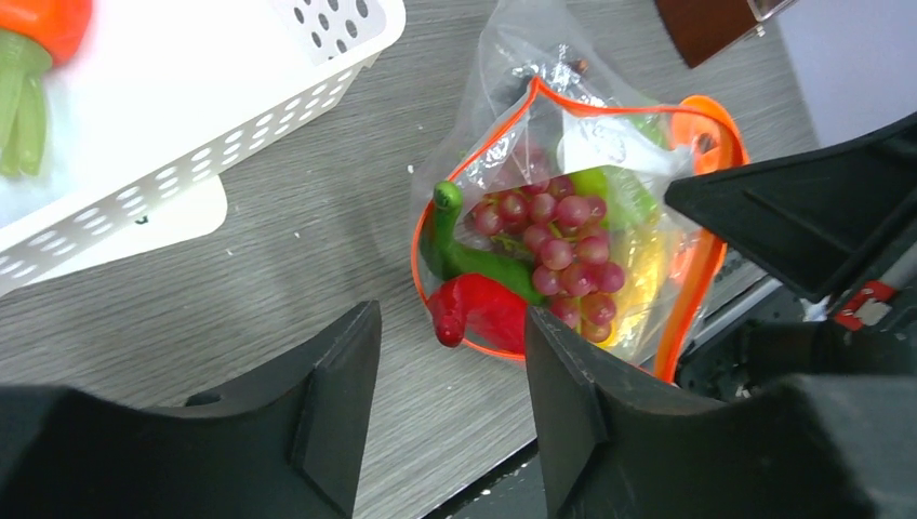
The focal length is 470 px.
Operator: Which way, up or down in the image, would the basket @ (199, 76) have to slide to end up at the red chili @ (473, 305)?
Robot: down
Operator: Compared with the basket @ (199, 76), is the gripper farther left? Reply YES or NO.
Robot: NO
Operator: which direction does the basket @ (199, 76) need to be dragged to reach the red chili, right or left?
Robot: right
